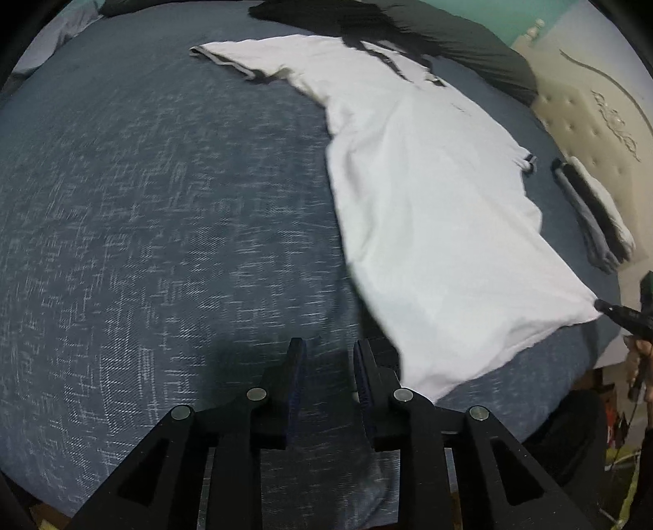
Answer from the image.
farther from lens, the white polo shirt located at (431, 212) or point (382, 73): point (382, 73)
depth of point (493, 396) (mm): 190
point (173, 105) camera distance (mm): 195
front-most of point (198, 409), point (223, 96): point (198, 409)
